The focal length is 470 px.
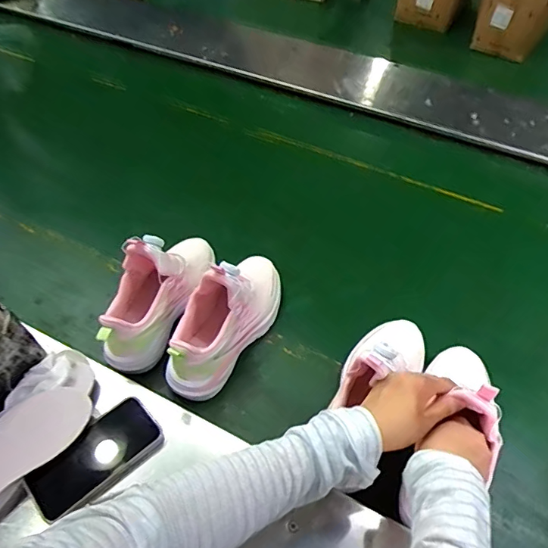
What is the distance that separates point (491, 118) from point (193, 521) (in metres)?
0.993

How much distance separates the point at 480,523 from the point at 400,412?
121 millimetres

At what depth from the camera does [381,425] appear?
48.4 cm

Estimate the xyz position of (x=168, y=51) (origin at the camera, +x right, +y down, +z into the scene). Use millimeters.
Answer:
(-268, -564, 1203)

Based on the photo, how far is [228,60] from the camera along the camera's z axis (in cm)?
125.6

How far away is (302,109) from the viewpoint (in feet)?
3.812

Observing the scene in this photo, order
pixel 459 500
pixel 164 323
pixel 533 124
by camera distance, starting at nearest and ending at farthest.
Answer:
1. pixel 459 500
2. pixel 164 323
3. pixel 533 124

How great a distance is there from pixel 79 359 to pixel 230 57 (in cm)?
93.4

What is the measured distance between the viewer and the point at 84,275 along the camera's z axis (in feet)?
2.607

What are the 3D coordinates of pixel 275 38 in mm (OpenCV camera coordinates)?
(3, -638, 1286)

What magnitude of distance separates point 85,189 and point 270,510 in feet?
2.242

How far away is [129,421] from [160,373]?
95 mm

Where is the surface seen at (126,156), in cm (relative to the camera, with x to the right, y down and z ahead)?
(-28.5, -22.7, 91.2)

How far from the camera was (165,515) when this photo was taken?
409 millimetres

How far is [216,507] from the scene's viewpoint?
42.6 centimetres

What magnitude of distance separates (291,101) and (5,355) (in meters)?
0.884

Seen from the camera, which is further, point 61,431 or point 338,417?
point 61,431

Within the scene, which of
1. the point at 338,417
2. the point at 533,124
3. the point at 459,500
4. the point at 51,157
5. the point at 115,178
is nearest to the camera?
the point at 459,500

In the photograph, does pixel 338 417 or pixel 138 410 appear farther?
pixel 138 410

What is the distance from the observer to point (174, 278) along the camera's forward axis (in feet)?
2.183

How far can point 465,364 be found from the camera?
0.643 metres

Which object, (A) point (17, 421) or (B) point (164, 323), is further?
(B) point (164, 323)

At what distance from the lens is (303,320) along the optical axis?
2.864 ft
